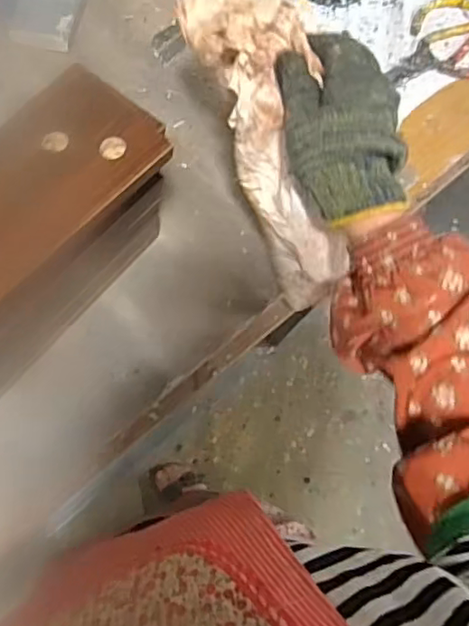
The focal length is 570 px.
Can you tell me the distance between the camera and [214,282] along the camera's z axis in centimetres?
55.6

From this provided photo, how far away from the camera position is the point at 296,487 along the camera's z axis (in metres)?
1.429

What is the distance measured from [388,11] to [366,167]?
439 mm

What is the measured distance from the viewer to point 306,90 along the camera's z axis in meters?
0.398

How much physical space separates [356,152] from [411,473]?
19.9 cm

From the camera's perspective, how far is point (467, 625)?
25.6cm

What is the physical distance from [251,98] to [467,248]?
0.173 metres

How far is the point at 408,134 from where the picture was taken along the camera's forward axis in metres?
0.658

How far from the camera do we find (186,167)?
1.926ft

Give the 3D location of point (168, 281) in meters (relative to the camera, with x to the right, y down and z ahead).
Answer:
(-0.067, -0.033, 0.549)

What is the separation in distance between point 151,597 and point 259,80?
1.069ft

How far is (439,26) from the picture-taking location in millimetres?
725

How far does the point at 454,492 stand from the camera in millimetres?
350

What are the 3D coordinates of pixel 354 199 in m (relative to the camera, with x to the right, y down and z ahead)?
(0.077, -0.079, 0.399)

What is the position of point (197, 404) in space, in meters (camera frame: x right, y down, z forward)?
(-0.101, 0.210, 1.420)

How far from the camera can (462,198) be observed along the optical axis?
1.852 m
